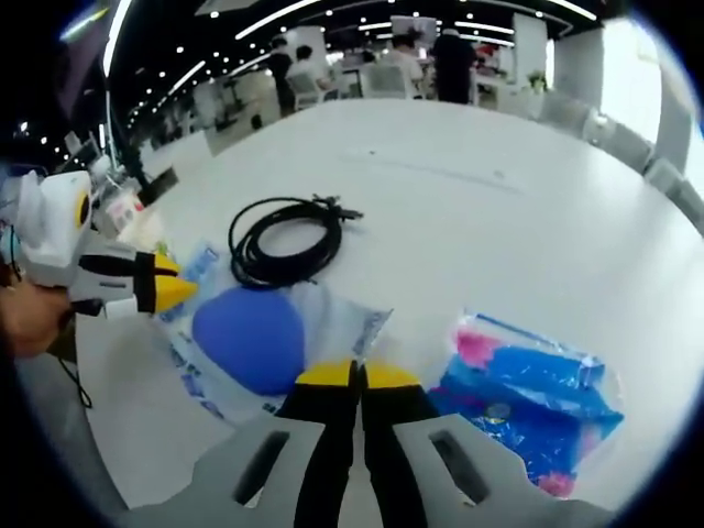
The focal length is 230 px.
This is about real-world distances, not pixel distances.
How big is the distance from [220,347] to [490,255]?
0.23 metres

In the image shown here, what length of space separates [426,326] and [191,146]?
2.13 metres

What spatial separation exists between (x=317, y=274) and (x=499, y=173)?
291 mm

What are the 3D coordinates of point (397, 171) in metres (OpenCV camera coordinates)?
(0.056, -0.121, 0.301)

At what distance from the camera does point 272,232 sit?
0.24 m

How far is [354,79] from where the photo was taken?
271.2 cm

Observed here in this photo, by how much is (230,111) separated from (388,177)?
5461 mm

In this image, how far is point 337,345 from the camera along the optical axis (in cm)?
14.7

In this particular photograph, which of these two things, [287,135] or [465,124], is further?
[287,135]

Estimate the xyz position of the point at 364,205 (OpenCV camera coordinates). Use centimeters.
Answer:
(0.9, -6.0, 25.3)

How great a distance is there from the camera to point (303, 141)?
0.47 meters

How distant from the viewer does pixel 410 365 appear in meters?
0.13

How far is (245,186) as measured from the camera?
1.130ft

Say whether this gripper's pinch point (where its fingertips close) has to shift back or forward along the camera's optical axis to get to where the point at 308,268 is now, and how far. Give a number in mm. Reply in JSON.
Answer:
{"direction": "forward", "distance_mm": 61}

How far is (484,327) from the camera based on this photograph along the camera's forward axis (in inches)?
5.53

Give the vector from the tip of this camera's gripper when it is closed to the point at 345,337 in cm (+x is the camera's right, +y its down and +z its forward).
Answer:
(-1.8, -0.4, 2.3)

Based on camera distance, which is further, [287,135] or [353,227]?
[287,135]

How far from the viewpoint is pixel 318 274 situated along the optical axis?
19.5 cm

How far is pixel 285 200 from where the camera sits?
0.899 feet

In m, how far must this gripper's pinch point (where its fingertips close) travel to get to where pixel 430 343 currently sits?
0.04

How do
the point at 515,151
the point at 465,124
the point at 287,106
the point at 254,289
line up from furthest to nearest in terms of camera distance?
the point at 287,106
the point at 465,124
the point at 515,151
the point at 254,289

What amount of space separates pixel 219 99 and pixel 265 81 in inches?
43.45

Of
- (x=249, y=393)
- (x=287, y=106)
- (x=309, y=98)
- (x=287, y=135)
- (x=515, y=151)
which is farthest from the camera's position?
(x=287, y=106)

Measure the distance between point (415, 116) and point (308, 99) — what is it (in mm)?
2494

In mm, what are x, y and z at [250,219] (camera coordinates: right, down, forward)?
(-134, -51, 271)

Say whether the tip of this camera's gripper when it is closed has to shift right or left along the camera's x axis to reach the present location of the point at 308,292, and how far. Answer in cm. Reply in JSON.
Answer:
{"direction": "left", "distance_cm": 4.8}

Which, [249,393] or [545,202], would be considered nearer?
[249,393]
